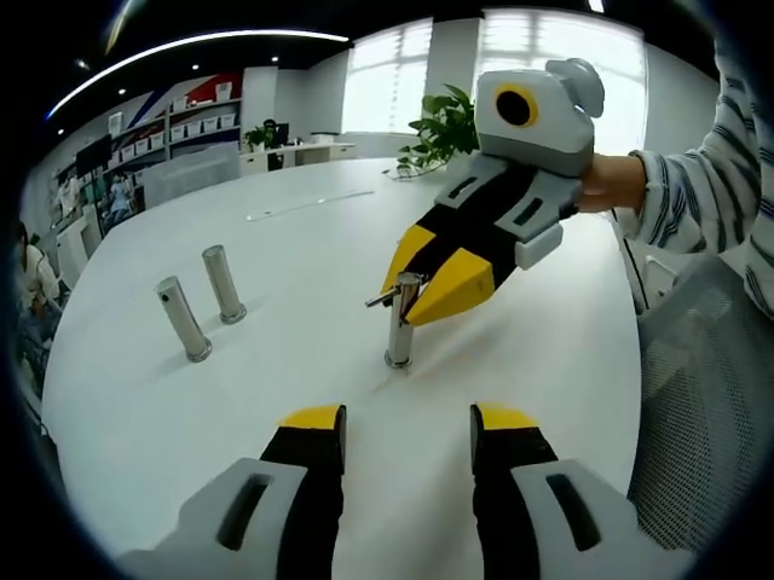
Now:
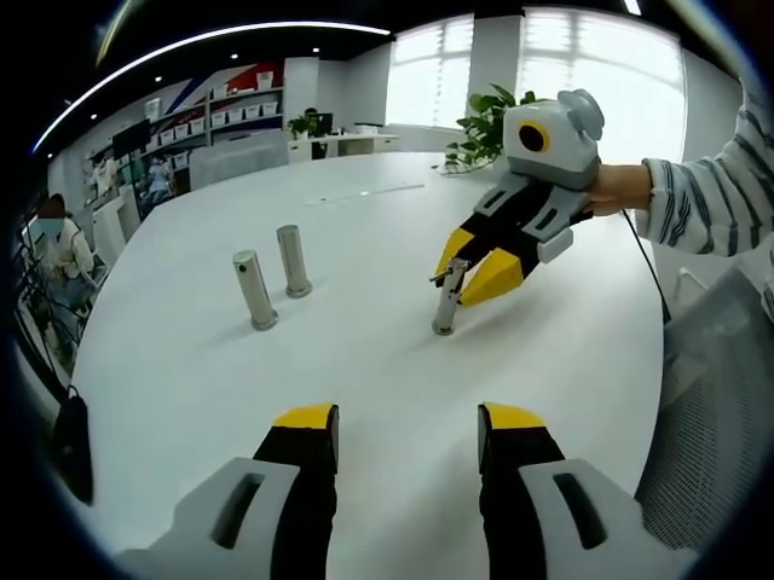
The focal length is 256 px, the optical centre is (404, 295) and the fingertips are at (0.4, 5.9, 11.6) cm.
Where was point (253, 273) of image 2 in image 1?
[177, 302]
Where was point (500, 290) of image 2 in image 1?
[463, 305]
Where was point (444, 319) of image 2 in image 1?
[398, 350]
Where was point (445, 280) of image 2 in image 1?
[394, 302]
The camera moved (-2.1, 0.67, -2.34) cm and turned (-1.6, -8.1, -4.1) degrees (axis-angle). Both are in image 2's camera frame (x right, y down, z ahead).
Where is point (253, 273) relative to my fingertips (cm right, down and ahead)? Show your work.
In image 1: (177, 302)
Lens distortion: too large to triangulate
Depth: about 16.4 cm
Right of the camera: about -11.1 cm
Down from the camera: about -1.7 cm
From the fingertips = (right, down, depth) - fingertips = (-11.1, -1.7, 16.4) - (0.4, 5.9, 11.6) = (-11.5, -7.6, 4.8) cm
Would closing now pinch that exact spot? no
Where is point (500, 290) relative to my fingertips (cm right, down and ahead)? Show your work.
In image 1: (463, 305)
Lens distortion: too large to triangulate
Depth: about 17.0 cm
Right of the camera: about 6.7 cm
Down from the camera: about -0.4 cm
From the fingertips = (right, down, depth) - fingertips = (6.7, -0.4, 17.0) - (0.4, 5.9, 11.6) = (6.3, -6.3, 5.4) cm
Would closing now pinch that exact spot? no
